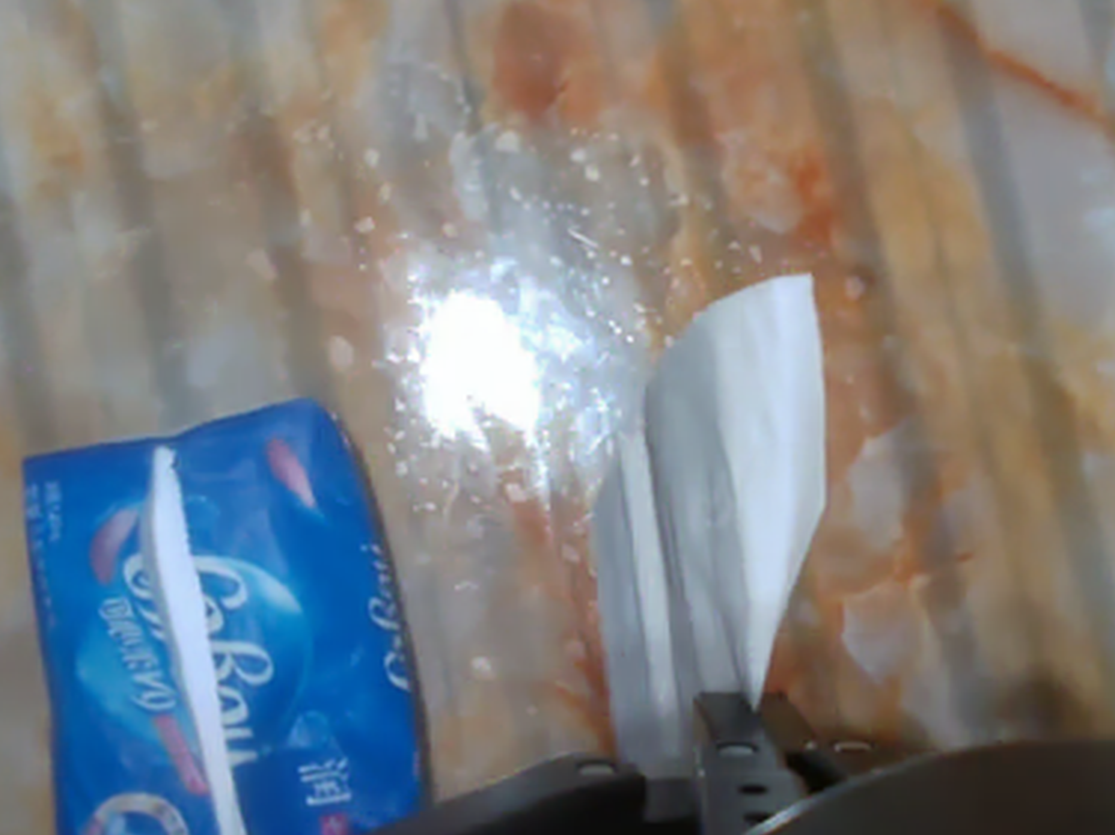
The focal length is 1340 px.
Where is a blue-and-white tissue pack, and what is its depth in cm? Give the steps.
Pixel: (215, 595)
Edge pixels: (51, 697), (407, 642)
Apparent size = √((407 − 51)² + (697 − 642)²) = 360 px
Real size ≈ 10.0 cm
Distance from the camera = focal length × real size ÷ apparent size = 1340 × 10.0 ÷ 360 = 37.2 cm
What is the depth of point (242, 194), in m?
0.44
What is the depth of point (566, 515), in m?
0.43
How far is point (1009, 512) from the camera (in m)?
0.42
